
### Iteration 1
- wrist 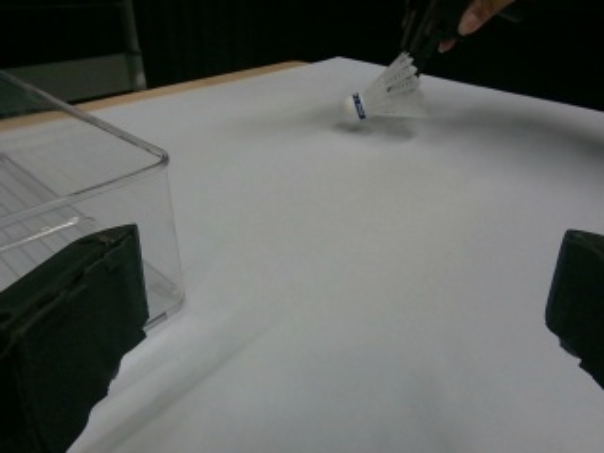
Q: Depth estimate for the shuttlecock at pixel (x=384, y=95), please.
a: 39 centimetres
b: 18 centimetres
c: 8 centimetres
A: a
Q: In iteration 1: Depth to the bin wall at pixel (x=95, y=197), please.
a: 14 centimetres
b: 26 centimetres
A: a

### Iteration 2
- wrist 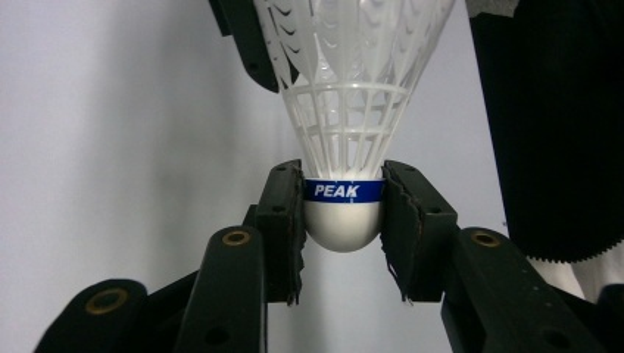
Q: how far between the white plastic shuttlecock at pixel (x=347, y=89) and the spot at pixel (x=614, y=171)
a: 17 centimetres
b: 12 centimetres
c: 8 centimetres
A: a
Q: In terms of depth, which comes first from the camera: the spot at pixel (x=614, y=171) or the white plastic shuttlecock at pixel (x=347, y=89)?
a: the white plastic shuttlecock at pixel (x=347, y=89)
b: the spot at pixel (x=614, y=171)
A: a
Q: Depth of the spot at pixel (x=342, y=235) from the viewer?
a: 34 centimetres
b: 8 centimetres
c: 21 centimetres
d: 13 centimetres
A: b

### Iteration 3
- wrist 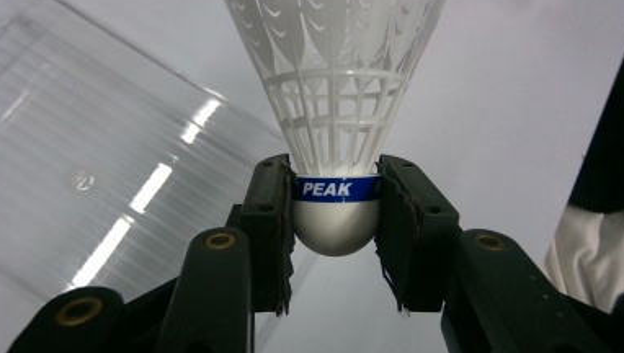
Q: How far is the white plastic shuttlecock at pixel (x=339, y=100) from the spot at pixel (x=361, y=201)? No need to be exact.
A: 3 centimetres
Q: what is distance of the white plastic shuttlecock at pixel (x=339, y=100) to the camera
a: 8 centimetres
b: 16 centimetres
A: a
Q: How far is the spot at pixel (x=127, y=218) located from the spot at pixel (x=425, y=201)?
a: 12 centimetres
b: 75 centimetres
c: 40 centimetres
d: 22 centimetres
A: d
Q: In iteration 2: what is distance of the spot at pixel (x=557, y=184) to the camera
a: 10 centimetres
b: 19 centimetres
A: b
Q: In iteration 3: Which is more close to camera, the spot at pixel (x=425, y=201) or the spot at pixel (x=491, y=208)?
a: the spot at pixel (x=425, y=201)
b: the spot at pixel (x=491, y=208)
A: a

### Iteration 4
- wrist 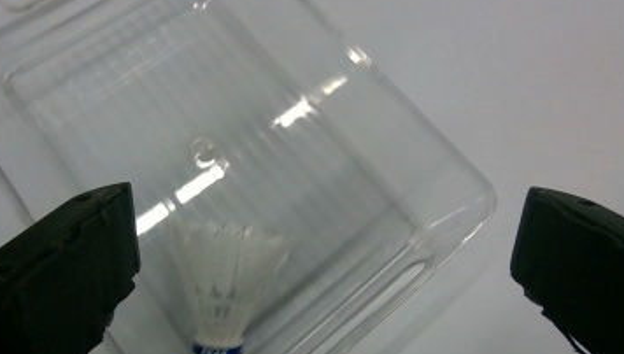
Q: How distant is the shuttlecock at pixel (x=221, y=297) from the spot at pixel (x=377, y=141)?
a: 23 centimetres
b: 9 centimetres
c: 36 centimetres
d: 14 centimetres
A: d
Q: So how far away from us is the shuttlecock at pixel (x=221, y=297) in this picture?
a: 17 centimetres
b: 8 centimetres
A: a
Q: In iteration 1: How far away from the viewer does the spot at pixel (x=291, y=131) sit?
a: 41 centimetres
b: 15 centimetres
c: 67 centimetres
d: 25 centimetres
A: a
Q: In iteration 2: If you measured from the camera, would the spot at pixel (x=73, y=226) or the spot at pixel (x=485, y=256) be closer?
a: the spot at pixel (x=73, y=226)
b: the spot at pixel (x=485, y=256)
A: b
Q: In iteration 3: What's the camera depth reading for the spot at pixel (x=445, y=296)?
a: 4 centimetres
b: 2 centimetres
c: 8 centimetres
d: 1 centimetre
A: c
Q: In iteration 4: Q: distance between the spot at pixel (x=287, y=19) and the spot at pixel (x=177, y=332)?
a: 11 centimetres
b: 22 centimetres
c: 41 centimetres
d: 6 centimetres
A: b
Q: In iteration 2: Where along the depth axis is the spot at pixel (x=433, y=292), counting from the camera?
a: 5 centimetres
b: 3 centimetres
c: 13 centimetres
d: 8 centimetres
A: d
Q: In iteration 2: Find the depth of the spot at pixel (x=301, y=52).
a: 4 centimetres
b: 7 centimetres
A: b
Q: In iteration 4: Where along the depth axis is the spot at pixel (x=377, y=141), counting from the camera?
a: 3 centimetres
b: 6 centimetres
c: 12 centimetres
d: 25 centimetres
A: d
